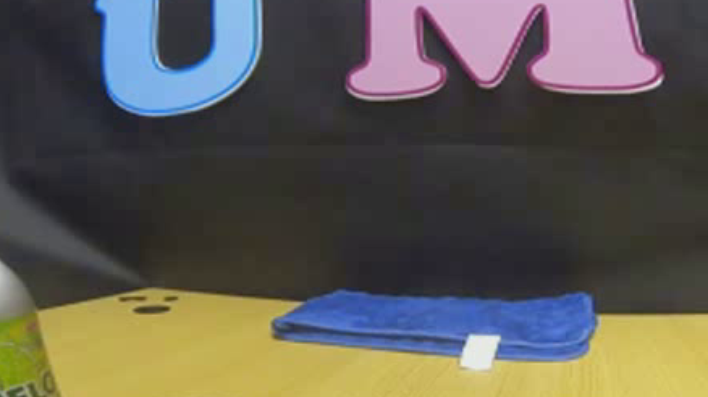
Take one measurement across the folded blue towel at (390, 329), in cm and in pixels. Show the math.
True size ≈ 34.2 cm
Edge pixels: (272, 328), (593, 333)
Apparent size = √((593 - 272)² + (333 - 328)²) = 321 px
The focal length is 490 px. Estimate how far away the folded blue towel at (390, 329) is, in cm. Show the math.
Distance from the camera = focal length × true size / apparent size = 490 × 34.2 / 321 = 52.2 cm
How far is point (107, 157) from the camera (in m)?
0.602
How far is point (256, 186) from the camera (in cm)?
61.3
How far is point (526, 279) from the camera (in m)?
0.597
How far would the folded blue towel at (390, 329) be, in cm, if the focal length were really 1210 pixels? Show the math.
Distance from the camera = focal length × true size / apparent size = 1210 × 34.2 / 321 = 128.9 cm
